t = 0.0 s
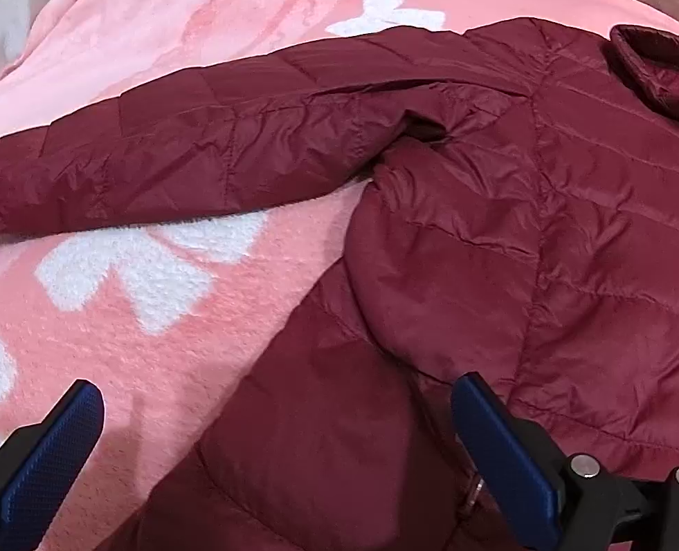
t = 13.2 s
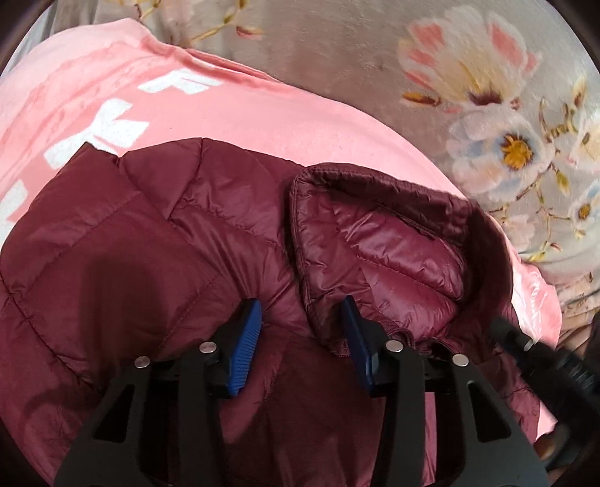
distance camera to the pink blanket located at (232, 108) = 0.212m
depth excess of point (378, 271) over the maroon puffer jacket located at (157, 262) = 0.064m
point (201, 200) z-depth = 0.126m
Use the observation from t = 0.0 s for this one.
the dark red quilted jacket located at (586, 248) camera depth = 0.163m
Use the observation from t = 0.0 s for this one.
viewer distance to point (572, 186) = 0.186m
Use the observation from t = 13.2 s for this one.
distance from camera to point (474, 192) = 0.336m
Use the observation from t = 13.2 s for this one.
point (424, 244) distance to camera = 0.181m
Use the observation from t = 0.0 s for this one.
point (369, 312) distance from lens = 0.146m
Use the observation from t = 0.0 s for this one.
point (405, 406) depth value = 0.125m
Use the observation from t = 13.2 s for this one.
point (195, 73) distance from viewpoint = 0.233m
